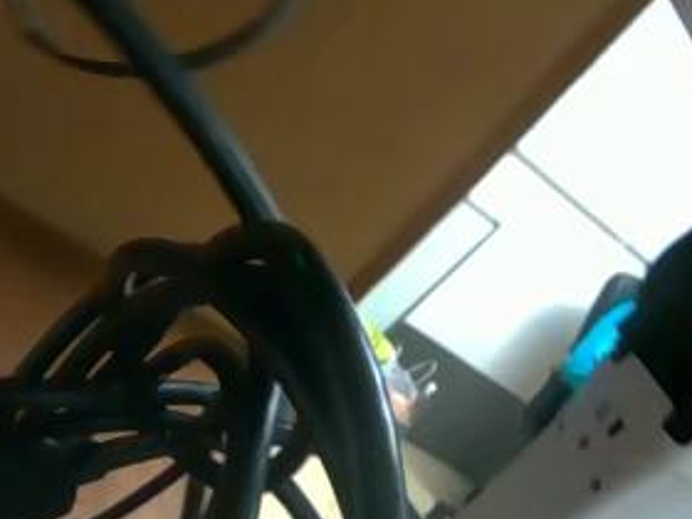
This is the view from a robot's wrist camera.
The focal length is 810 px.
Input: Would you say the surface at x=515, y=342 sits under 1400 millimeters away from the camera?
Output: no
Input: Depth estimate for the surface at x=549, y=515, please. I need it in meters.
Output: Close to 0.31 meters.
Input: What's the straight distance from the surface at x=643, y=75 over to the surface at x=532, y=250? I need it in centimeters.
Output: Estimated: 66 centimeters.
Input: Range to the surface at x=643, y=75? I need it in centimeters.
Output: I'd estimate 243 centimeters.
